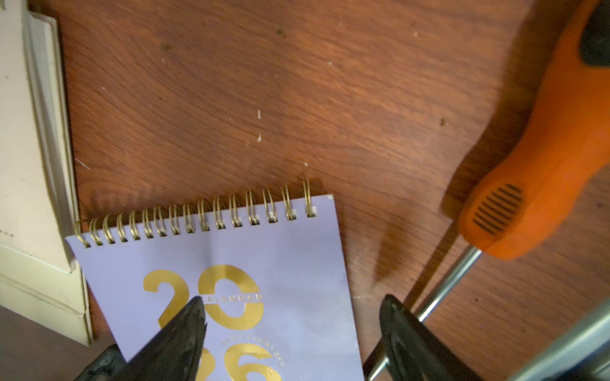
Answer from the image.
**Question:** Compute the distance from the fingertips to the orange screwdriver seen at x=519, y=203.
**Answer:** 8.7 cm

